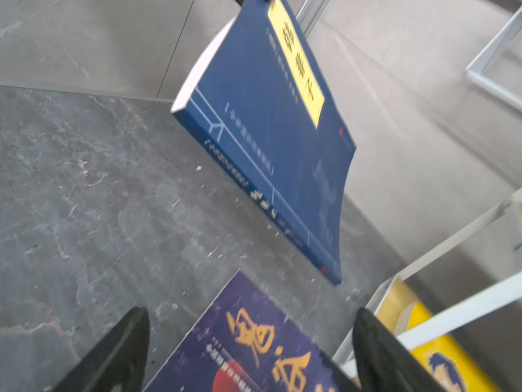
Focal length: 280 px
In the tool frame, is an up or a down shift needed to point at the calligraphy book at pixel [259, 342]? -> down
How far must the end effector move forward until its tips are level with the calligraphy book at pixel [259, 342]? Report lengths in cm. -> approximately 9cm
